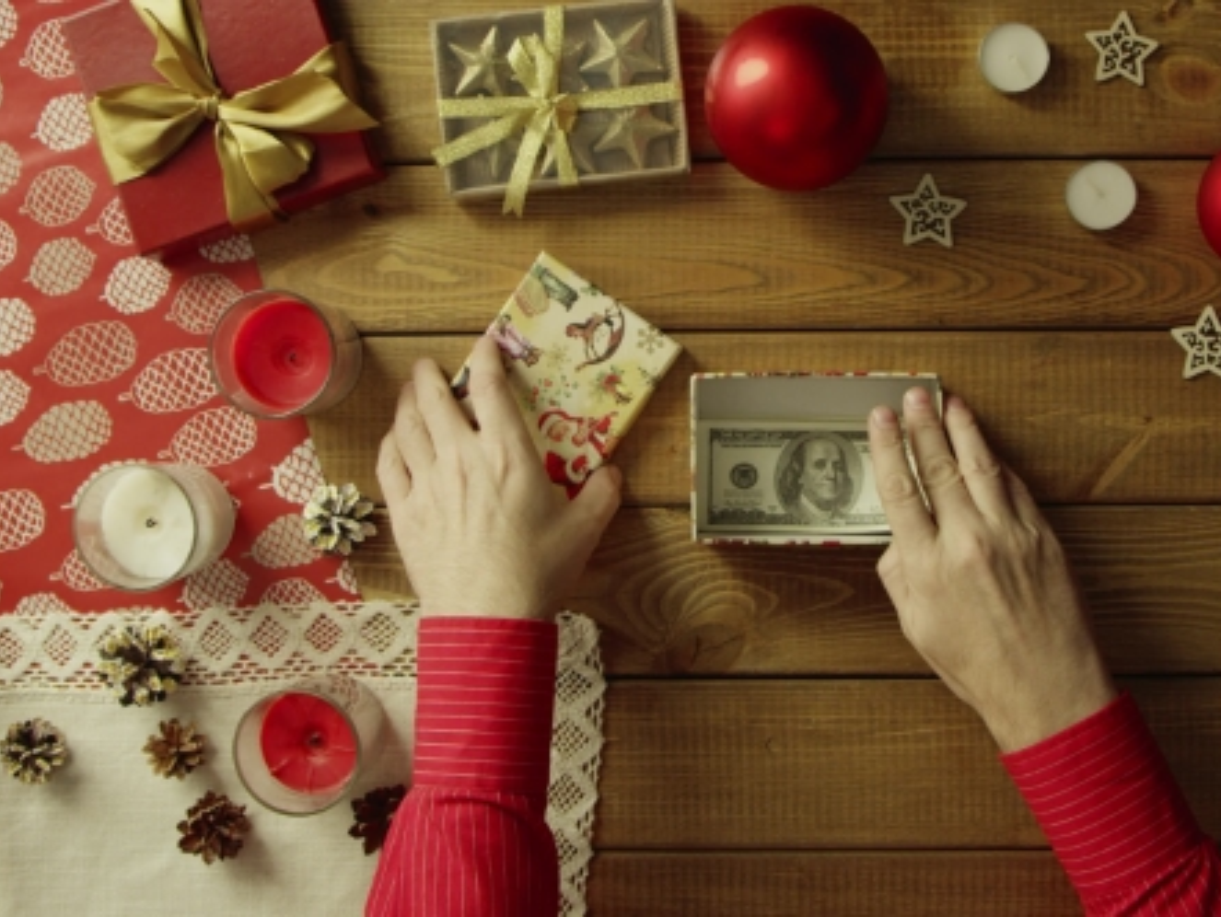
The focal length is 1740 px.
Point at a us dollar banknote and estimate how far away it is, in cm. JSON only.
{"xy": [785, 479], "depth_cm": 102.8}
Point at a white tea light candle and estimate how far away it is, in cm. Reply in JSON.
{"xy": [150, 523], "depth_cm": 103.5}
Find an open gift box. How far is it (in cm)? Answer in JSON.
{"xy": [780, 448], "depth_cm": 102.8}
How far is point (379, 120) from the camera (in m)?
1.048
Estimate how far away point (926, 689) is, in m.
1.053
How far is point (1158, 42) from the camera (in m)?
1.045
